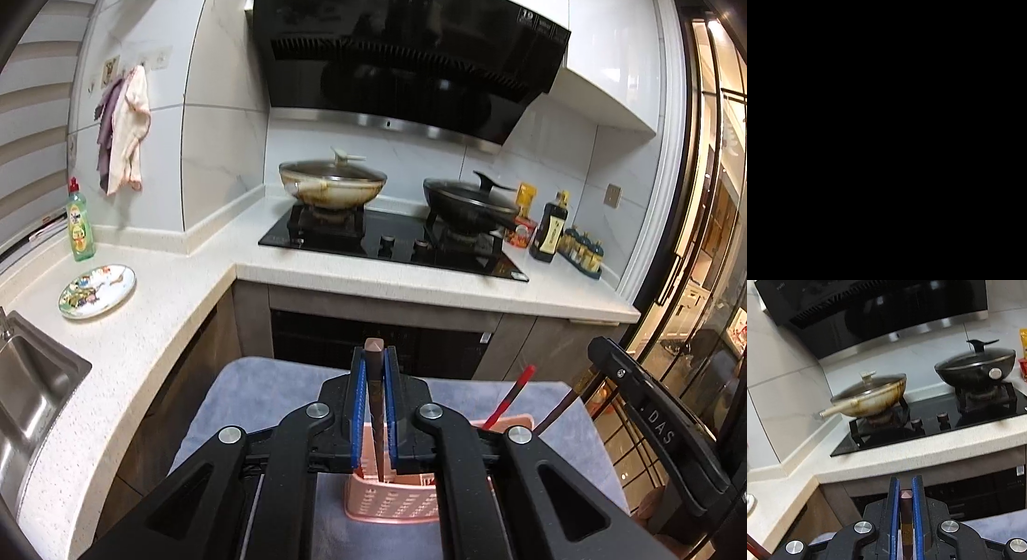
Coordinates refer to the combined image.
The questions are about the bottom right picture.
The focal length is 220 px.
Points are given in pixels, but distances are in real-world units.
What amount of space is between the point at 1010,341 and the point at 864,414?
0.81m

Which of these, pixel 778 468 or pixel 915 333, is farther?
pixel 915 333

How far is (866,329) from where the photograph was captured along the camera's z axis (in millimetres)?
980

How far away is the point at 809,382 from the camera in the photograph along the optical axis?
1.05 meters

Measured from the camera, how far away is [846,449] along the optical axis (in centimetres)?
80.6

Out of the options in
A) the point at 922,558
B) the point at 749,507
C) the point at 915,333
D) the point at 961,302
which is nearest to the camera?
the point at 922,558

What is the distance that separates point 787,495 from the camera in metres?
0.62

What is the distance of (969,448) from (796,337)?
3.105 ft

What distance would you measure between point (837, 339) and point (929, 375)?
0.50m

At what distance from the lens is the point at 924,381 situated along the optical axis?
112.1 centimetres

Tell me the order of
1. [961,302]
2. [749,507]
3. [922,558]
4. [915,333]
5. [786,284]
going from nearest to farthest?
[922,558], [749,507], [786,284], [961,302], [915,333]

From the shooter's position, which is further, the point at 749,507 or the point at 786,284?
the point at 786,284

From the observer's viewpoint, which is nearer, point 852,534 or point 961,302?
point 852,534

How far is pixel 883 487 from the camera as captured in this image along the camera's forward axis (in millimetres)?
683

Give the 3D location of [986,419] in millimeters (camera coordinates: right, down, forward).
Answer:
(318, -3, 657)

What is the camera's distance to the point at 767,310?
2.599 feet

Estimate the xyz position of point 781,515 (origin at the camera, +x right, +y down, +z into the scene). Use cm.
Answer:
(-29.7, 25.7, 52.2)

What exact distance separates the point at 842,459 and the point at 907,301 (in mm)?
707

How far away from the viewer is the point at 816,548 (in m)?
0.07

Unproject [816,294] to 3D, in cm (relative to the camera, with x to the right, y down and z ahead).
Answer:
(-28.8, -49.4, 74.3)

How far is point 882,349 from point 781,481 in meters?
0.79

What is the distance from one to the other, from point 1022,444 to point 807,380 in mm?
959

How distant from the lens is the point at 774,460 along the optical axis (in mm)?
748
